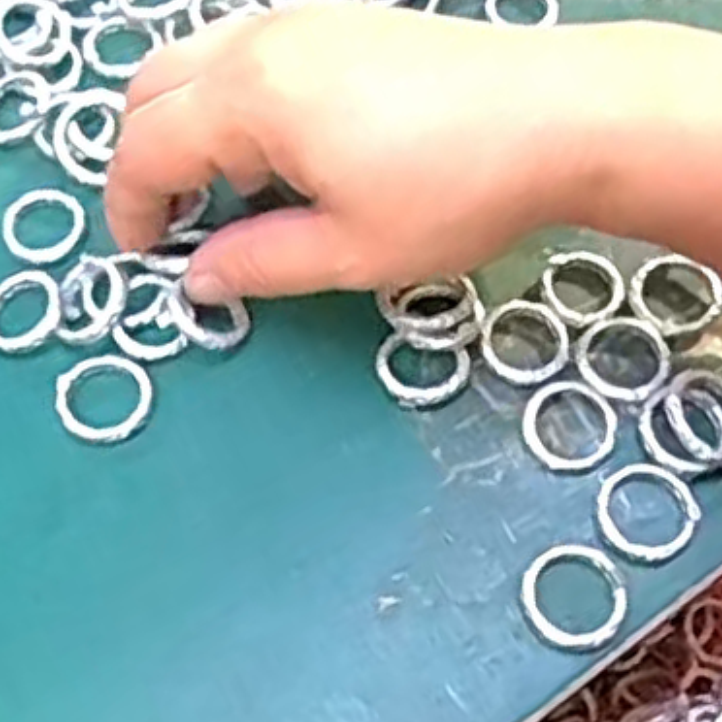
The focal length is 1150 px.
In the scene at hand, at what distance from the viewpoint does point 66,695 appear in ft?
0.872

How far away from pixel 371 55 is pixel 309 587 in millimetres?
125

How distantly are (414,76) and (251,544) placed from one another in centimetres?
11.8

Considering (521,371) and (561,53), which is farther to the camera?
(521,371)

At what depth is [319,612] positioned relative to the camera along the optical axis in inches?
10.79

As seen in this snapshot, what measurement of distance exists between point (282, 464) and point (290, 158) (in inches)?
3.14

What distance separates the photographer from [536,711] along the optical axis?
0.873ft

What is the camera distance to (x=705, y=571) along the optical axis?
0.913ft

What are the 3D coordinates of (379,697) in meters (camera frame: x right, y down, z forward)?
(0.004, 0.077, 0.266)

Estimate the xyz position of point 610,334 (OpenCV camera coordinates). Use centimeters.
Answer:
(6.7, -0.7, 30.8)

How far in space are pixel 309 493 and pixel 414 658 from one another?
4.8 cm

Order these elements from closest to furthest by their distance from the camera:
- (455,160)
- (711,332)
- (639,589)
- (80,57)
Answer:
(455,160)
(639,589)
(711,332)
(80,57)

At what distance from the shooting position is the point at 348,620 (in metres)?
0.274

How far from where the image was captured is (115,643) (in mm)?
272

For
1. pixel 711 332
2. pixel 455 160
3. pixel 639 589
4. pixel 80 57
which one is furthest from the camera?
pixel 80 57

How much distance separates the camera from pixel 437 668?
269mm

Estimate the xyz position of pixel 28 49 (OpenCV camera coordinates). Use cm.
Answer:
(-10.0, -9.3, 34.5)

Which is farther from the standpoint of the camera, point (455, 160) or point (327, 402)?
point (327, 402)

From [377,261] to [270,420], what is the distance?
2.28 inches

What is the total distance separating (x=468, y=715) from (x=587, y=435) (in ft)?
0.251

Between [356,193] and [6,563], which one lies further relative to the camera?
[6,563]

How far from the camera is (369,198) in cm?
25.3

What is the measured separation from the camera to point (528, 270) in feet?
1.043
